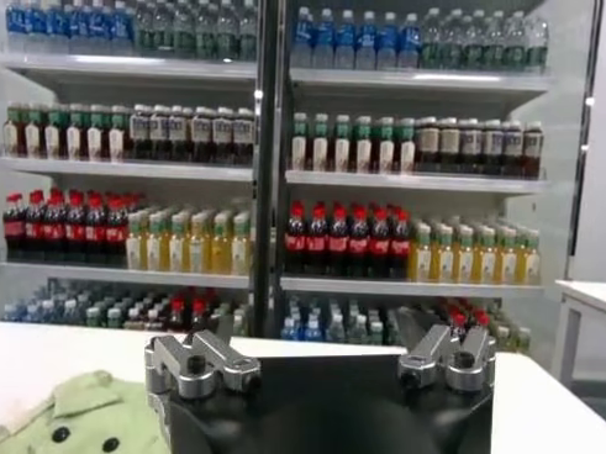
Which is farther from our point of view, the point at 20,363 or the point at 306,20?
the point at 306,20

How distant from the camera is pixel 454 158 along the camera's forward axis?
1.40m

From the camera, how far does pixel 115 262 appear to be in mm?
1425

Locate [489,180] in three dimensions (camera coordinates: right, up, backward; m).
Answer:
(0.619, 0.154, -1.352)

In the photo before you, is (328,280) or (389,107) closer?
(328,280)

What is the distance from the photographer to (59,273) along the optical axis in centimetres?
137.7

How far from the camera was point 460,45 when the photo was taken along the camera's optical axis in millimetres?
1393

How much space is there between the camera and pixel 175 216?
1.41 meters

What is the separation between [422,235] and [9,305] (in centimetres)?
145.5

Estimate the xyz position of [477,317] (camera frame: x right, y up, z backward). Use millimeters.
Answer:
(594, -309, -1384)

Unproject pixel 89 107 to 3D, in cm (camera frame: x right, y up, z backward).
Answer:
(-74.0, 41.3, -142.4)

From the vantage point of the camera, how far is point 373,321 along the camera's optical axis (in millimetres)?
1421

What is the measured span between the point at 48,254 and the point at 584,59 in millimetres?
1879

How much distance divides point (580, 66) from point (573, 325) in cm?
81.1

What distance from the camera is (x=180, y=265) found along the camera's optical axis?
4.619ft

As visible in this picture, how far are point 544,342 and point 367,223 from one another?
73.4cm

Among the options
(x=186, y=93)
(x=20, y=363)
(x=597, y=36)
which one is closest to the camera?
(x=20, y=363)

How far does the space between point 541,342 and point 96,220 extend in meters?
1.59

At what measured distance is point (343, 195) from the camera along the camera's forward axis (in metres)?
1.65

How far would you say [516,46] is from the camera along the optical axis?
4.548 feet

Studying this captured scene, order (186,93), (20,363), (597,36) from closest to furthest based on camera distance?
(20,363) < (597,36) < (186,93)

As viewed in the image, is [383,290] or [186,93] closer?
[383,290]

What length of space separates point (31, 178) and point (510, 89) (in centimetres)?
194.2
